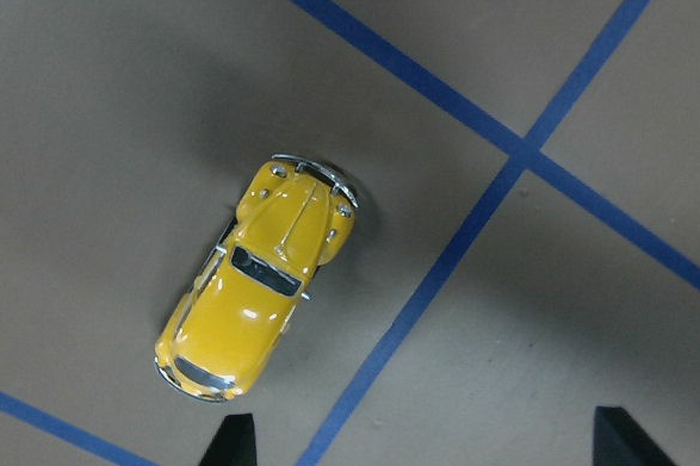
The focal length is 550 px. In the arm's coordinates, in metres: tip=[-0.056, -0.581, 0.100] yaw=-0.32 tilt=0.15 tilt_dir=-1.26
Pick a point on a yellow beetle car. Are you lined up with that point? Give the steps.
Yellow beetle car: pixel (292, 223)
Going straight down, the gripper lands at: (382, 291)
Offset right in the picture ≈ -0.039 m
Offset up in the picture ≈ 0.043 m
Picture right, in the arm's axes = (cos(yaw), sin(yaw)) = (cos(-0.32), sin(-0.32)) = (0.949, -0.315)
Picture up, in the arm's axes = (-sin(yaw), cos(yaw)) = (0.315, 0.949)
Move = offset right · picture right + offset up · picture up = -0.039 · (0.949, -0.315) + 0.043 · (0.315, 0.949) = (-0.023, 0.053) m
Goal = tip + move = (-0.056, -0.581) + (-0.023, 0.053) = (-0.079, -0.528) m
Distance to move = √((-0.023)² + 0.053²) = 0.058 m
Lined up (within 0.02 m)? 0.058 ≥ 0.02, so no
